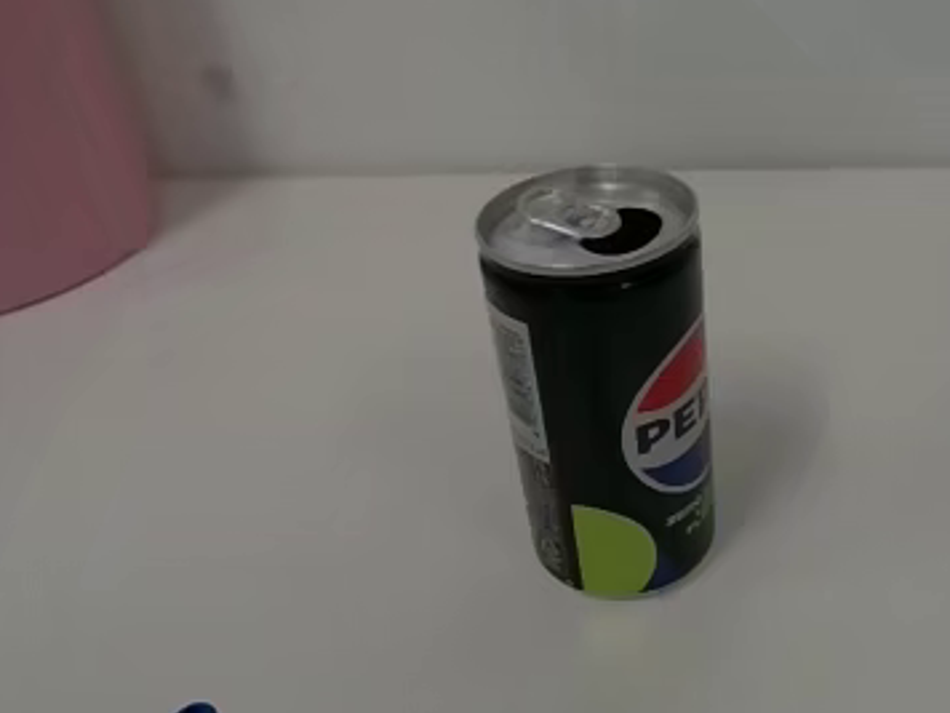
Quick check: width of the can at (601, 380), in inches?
2.0 in, roughly.
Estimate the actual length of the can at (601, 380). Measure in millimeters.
I'd put the can at (601, 380) at 113 mm.
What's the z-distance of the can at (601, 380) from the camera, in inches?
9.5 in.
